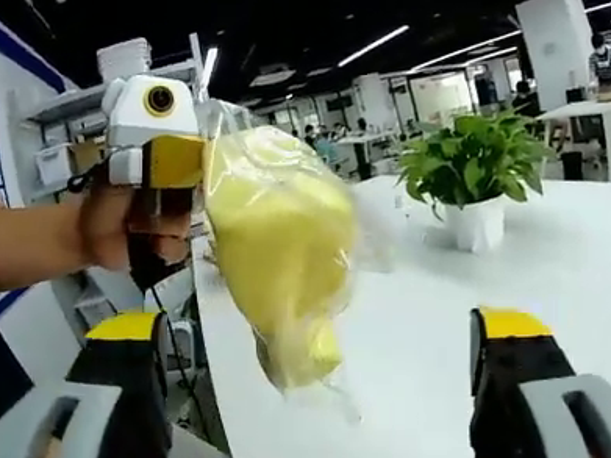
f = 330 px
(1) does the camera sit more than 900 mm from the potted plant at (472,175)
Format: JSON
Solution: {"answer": false}
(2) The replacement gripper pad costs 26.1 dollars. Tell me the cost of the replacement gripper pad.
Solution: The replacement gripper pad costs 26.1 dollars.
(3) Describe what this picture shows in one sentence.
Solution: A hand-held gripper with a yellow item in a clear plastic bag is seen over a white table in an open office, with a leafy potted plant nearby and people in the background.
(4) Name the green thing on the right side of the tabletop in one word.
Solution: Plant
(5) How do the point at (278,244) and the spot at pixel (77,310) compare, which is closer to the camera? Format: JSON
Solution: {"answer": "point at (278,244)"}
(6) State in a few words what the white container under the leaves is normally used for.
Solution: Holding a growing plant
